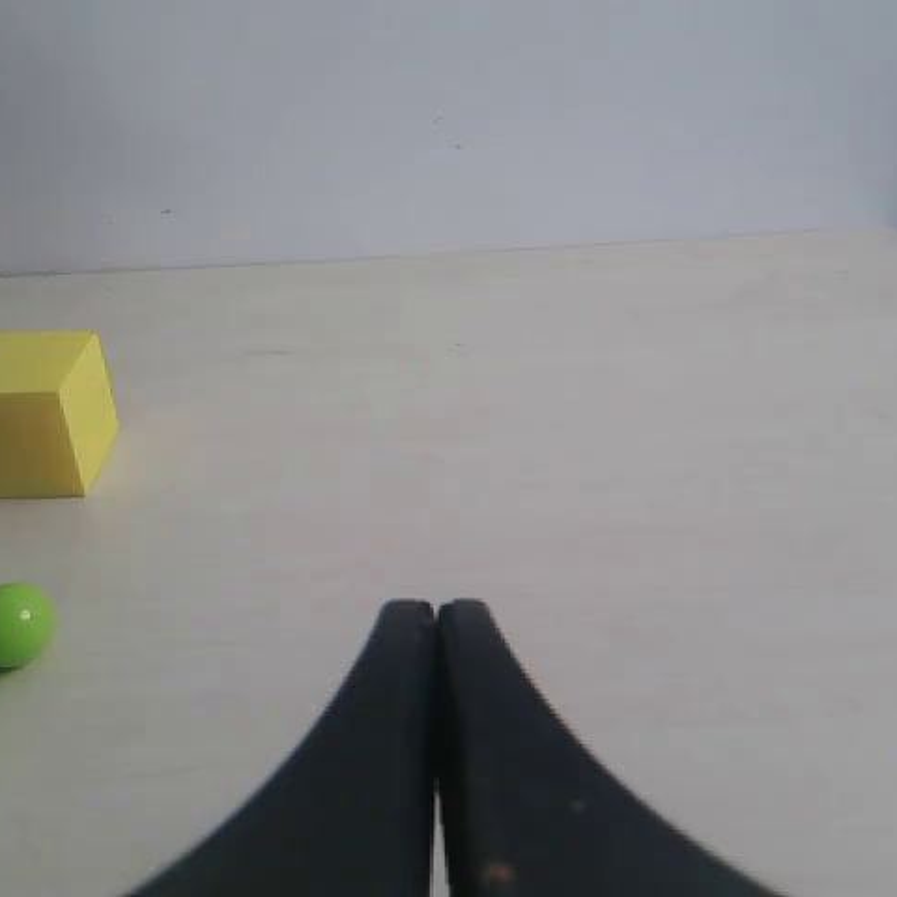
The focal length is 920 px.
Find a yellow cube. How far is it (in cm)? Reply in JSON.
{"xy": [25, 415], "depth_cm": 41.2}
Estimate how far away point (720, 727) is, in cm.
31.5
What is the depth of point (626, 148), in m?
0.65
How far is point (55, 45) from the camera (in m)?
0.58
